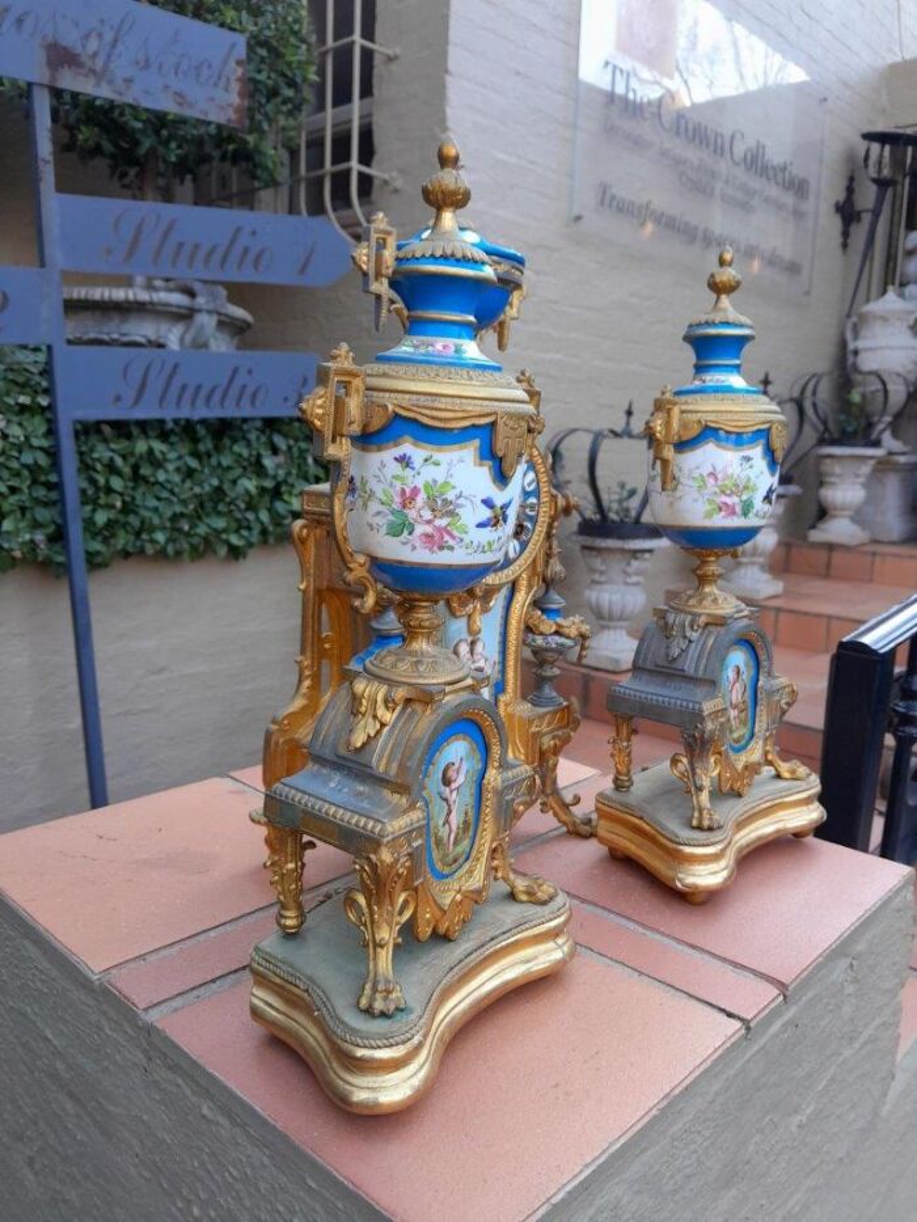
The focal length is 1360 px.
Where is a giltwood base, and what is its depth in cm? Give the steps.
Location: (429, 984)
Edges: (274, 1034), (570, 939)
Apparent size = √((570 - 274)² + (1034 - 939)²) = 311 px
Real size ≈ 13.2 cm
Distance = focal length × real size / apparent size = 1360 × 13.2 / 311 = 57.7 cm
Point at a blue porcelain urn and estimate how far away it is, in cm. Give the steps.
Location: (430, 426)
Edges: (414, 681), (446, 143)
Apparent size = √((446 - 414)² + (681 - 143)²) = 539 px
Real size ≈ 21.4 cm
Distance = focal length × real size / apparent size = 1360 × 21.4 / 539 = 54.0 cm
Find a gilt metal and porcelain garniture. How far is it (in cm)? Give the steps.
Location: (422, 684)
Edges: (389, 1110), (455, 147)
Apparent size = √((455 - 389)² + (1110 - 147)²) = 965 px
Real size ≈ 39.6 cm
Distance = focal length × real size / apparent size = 1360 × 39.6 / 965 = 55.8 cm
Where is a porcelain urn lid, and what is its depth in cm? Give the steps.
Location: (444, 300)
Edges: (439, 146), (455, 394)
Apparent size = √((455 - 439)² + (394 - 146)²) = 249 px
Real size ≈ 10.1 cm
Distance = focal length × real size / apparent size = 1360 × 10.1 / 249 = 55.2 cm
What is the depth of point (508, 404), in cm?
53.7
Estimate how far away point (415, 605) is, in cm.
56.7
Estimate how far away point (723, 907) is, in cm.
72.9
